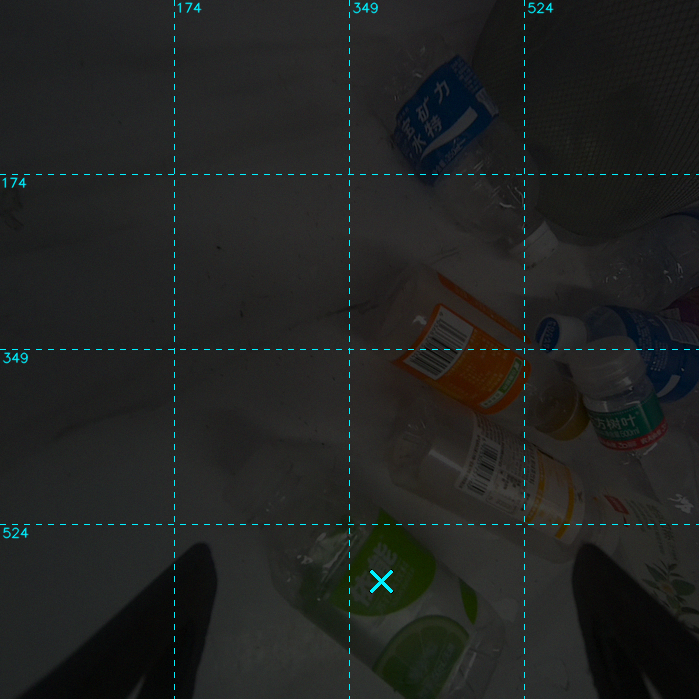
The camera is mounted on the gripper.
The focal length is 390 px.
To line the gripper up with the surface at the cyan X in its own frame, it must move 9.4 cm down.
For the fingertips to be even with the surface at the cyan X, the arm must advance 6.1 cm.
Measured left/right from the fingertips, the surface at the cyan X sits 0.6 cm left.
